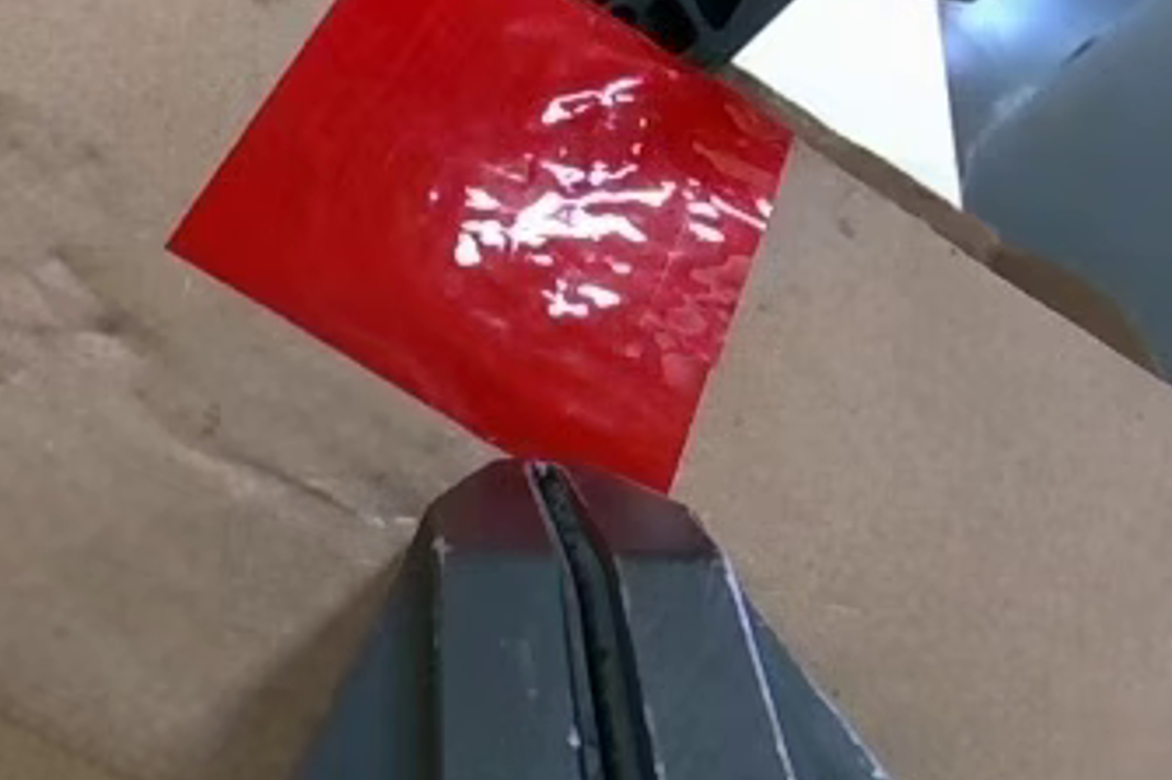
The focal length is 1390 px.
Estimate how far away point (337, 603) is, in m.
0.10
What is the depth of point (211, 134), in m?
0.11
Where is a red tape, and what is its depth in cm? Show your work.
Pixel: (488, 190)
Edge pixels: (296, 64), (723, 349)
Size in pixels = √((723 - 296)² + (349 - 64)²) = 513 px
Physical size ≈ 4.5 cm
Depth = focal length · physical size / size in pixels = 1390 · 4.5 / 513 = 12.2 cm
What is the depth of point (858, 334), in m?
0.13
